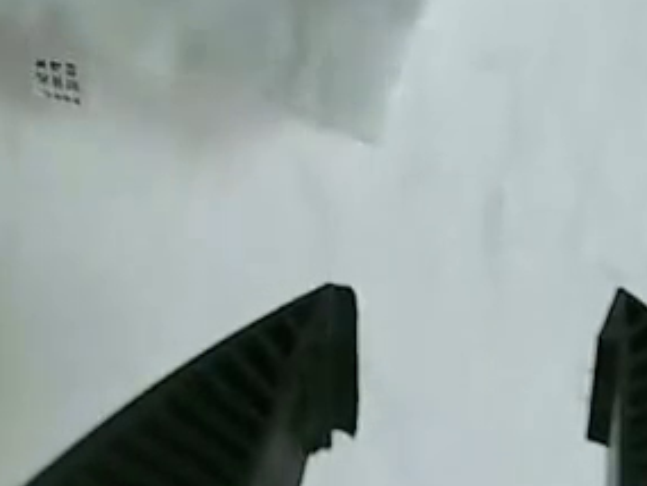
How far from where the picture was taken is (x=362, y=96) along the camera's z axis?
0.693 ft

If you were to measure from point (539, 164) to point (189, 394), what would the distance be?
0.401ft

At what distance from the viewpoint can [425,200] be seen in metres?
0.21

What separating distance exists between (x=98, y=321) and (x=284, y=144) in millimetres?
51

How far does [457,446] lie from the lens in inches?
8.48

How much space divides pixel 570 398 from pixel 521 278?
0.03m

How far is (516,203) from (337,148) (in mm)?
40

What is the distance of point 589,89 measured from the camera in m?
0.21

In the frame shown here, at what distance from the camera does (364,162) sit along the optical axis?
8.34 inches

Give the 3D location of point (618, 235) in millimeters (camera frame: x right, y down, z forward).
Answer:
(63, -2, 214)

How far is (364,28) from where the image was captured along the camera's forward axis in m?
0.21

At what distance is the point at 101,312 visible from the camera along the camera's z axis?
21.1 cm

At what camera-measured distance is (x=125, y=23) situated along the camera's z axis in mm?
209

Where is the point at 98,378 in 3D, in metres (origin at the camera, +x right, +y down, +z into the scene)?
(-0.045, 0.027, 0.212)

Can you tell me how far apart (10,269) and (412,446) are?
0.09 m

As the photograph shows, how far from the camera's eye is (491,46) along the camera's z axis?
212mm

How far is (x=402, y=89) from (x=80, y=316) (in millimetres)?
80

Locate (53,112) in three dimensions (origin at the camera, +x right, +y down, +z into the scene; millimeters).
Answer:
(-54, -26, 209)
